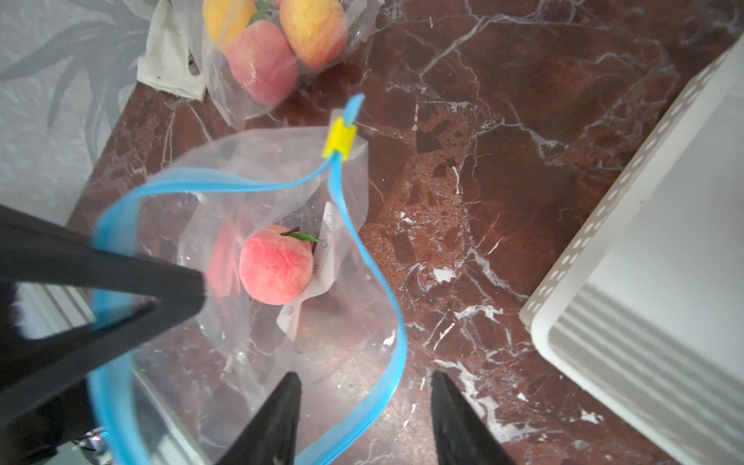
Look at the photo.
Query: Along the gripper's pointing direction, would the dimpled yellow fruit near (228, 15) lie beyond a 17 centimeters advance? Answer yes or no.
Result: yes
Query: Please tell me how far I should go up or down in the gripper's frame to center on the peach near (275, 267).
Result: 4.5 centimeters down
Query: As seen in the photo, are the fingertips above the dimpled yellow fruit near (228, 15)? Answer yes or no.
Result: no
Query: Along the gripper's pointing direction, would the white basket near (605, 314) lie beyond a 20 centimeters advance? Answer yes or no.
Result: no
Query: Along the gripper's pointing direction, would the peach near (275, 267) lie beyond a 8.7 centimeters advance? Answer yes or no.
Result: yes
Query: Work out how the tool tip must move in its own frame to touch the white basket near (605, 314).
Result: 20.3 centimeters to the right, 6.6 centimeters down, 10.7 centimeters forward
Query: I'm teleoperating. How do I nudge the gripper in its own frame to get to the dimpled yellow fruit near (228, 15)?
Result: 15.5 centimeters to the left, 16.3 centimeters up, 30.3 centimeters forward
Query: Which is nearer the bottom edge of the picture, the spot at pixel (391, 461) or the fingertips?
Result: the spot at pixel (391, 461)
